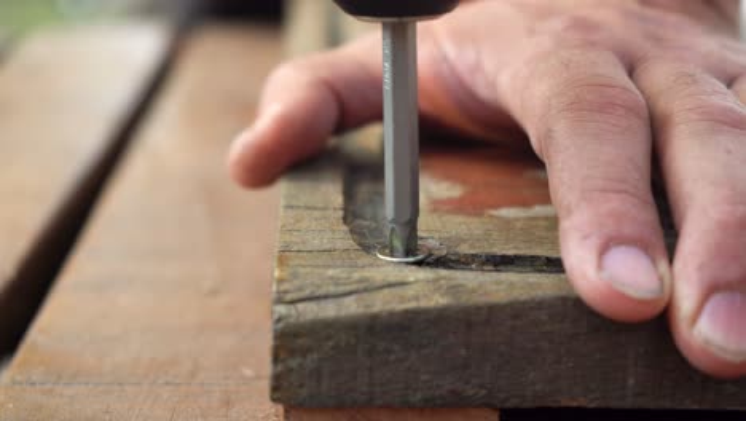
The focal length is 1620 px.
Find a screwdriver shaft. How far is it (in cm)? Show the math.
Position in the image: (400, 136)
Edge pixels: (397, 21), (402, 257)
Size in the image = √((402 - 397)² + (257 - 21)²) = 236 px
Physical size ≈ 4.2 cm
Depth = focal length × physical size / size in the image = 1620 × 4.2 / 236 = 28.8 cm
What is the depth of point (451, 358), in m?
0.279
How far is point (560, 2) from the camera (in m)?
0.377
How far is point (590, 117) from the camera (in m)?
0.301
